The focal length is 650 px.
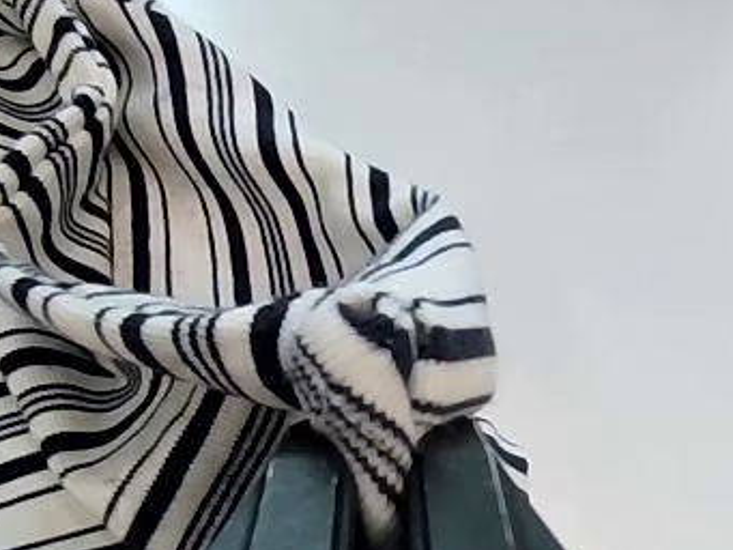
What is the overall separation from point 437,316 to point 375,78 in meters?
0.16

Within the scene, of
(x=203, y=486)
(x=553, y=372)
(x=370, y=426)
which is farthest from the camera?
(x=553, y=372)

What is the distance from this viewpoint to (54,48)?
187 mm

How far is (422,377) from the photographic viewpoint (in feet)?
0.23

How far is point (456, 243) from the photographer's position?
103 mm

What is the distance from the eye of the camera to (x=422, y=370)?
0.232ft

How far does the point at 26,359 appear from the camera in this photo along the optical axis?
12.9 centimetres

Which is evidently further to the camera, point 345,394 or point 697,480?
point 697,480

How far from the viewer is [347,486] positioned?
6.6 centimetres

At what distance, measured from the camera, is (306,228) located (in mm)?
155

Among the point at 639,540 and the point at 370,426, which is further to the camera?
the point at 639,540

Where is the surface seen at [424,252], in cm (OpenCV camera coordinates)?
(0.9, -0.3, 9.8)

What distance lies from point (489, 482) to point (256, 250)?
0.10 m

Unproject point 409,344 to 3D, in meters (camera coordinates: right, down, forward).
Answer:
(0.005, 0.008, 0.071)

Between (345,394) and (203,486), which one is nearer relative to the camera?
(345,394)

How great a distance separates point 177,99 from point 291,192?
0.04 metres

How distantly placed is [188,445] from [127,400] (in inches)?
0.68

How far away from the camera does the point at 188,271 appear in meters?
0.15

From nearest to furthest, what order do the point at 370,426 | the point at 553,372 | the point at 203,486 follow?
1. the point at 370,426
2. the point at 203,486
3. the point at 553,372

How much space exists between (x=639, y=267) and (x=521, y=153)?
1.99 inches

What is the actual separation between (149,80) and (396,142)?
0.07 metres

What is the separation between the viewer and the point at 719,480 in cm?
14.0

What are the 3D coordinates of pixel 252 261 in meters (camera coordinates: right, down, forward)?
(-0.026, -0.003, 0.154)
